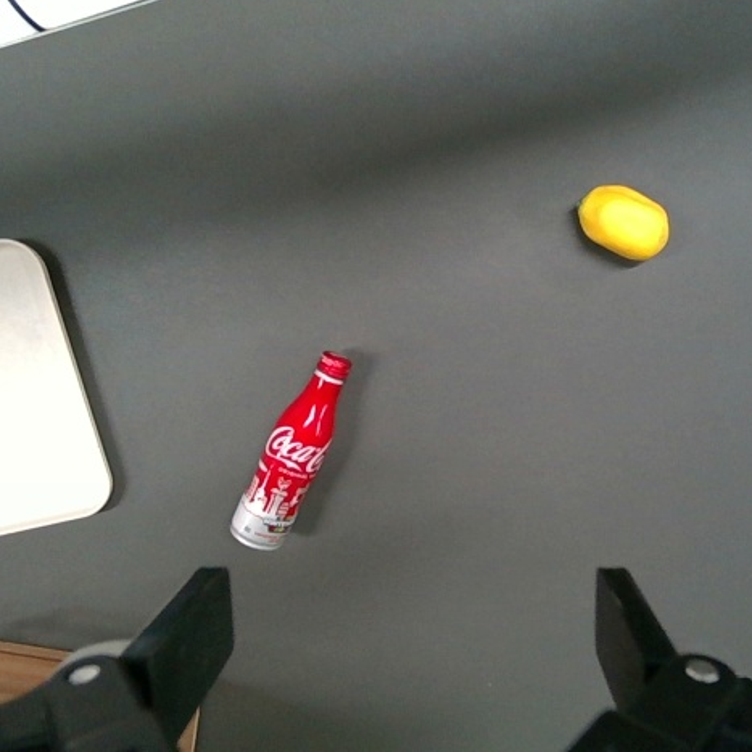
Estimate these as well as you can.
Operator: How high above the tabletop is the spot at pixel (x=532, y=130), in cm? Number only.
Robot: 0.0
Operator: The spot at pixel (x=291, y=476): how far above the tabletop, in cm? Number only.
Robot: 4.5
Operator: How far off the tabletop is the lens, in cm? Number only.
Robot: 57.6
